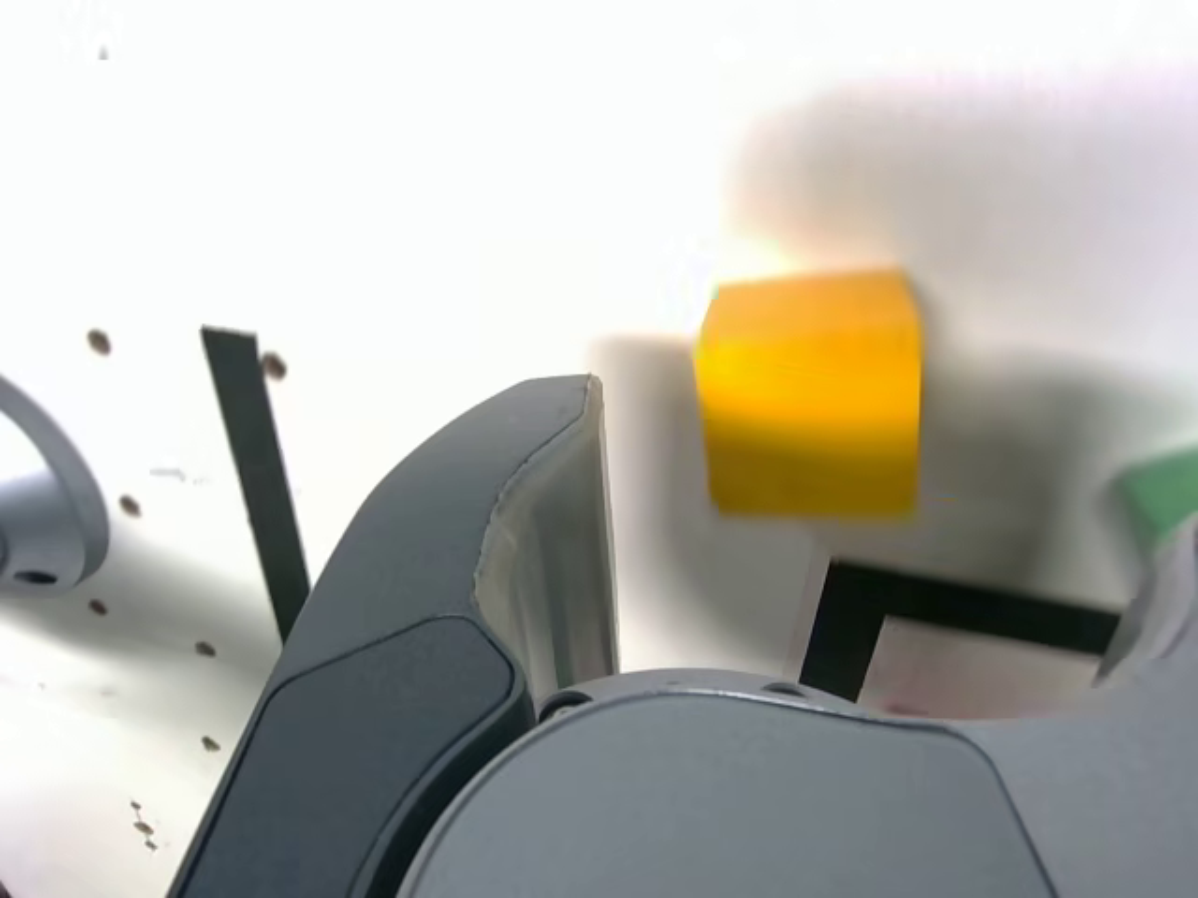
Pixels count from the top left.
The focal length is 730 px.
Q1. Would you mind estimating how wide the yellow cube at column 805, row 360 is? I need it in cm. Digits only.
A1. 4.0

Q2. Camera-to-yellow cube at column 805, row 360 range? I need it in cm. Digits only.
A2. 13.4

